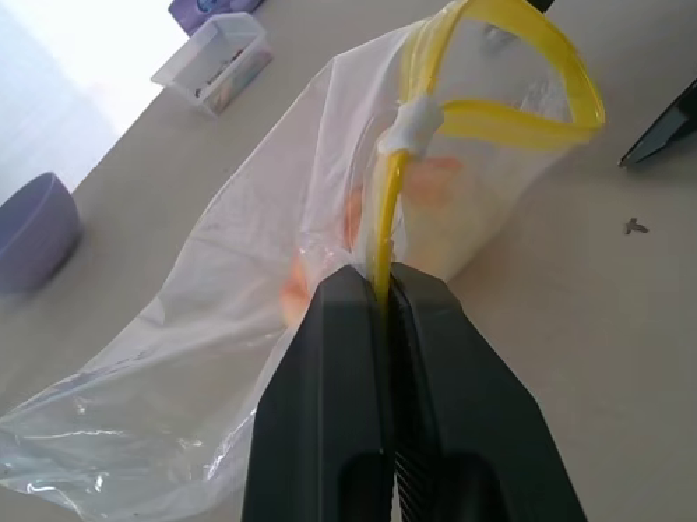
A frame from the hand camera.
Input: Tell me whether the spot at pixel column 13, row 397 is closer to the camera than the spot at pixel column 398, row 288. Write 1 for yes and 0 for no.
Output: 0
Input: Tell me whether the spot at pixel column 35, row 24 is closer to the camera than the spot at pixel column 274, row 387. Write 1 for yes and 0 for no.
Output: 0
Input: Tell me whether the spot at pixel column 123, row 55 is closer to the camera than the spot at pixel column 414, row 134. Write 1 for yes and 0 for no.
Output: 0
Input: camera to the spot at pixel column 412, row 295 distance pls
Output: ~8.0cm
